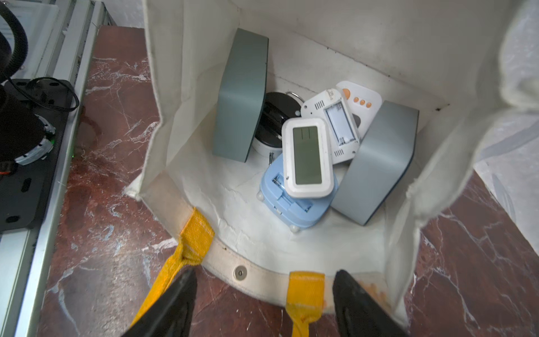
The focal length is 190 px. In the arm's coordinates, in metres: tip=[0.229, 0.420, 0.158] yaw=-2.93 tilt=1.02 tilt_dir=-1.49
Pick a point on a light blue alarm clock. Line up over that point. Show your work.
Light blue alarm clock: pixel (300, 213)
Going straight down, the gripper lands at: (237, 284)
Gap right in the image ≈ 0.065 m
Gap up in the image ≈ 0.069 m
Image right, in the arm's axes = (cos(yaw), sin(yaw)) = (cos(-2.93), sin(-2.93)) = (-0.978, -0.210)
Image up, in the arm's axes = (-sin(yaw), cos(yaw)) = (0.210, -0.978)
Move = gap right × image right + gap up × image up = 0.065 × (-0.978, -0.210) + 0.069 × (0.210, -0.978) = (-0.049, -0.081) m
New position = tip + move = (0.229, 0.420) + (-0.049, -0.081) = (0.180, 0.339) m
Length of the move = √((-0.049)² + (-0.081)²) = 0.095 m
Lined up before moving (within 0.02 m)? 0.095 ≥ 0.02, so no
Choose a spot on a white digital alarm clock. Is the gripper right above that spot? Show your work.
White digital alarm clock: pixel (307, 166)
Going straight down, the gripper lands at: (237, 284)
Gap right in the image ≈ 0.062 m
Gap up in the image ≈ 0.107 m
Image right, in the arm's axes = (cos(yaw), sin(yaw)) = (cos(-2.93), sin(-2.93)) = (-0.978, -0.210)
Image up, in the arm's axes = (-sin(yaw), cos(yaw)) = (0.210, -0.978)
Move = gap right × image right + gap up × image up = 0.062 × (-0.978, -0.210) + 0.107 × (0.210, -0.978) = (-0.038, -0.118) m
New position = tip + move = (0.229, 0.420) + (-0.038, -0.118) = (0.191, 0.302) m
Length of the move = √((-0.038)² + (-0.118)²) = 0.124 m
Lined up (within 0.02 m)? 0.124 ≥ 0.02, so no
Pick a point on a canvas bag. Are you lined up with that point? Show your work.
Canvas bag: pixel (324, 47)
Going straight down, the gripper lands at: (237, 284)
Gap right in the image ≈ 0.076 m
Gap up in the image ≈ 0.237 m
Image right, in the arm's axes = (cos(yaw), sin(yaw)) = (cos(-2.93), sin(-2.93)) = (-0.978, -0.210)
Image up, in the arm's axes = (-sin(yaw), cos(yaw)) = (0.210, -0.978)
Move = gap right × image right + gap up × image up = 0.076 × (-0.978, -0.210) + 0.237 × (0.210, -0.978) = (-0.025, -0.248) m
New position = tip + move = (0.229, 0.420) + (-0.025, -0.248) = (0.204, 0.172) m
Length of the move = √((-0.025)² + (-0.248)²) = 0.249 m
Lined up (within 0.02 m)? 0.249 ≥ 0.02, so no
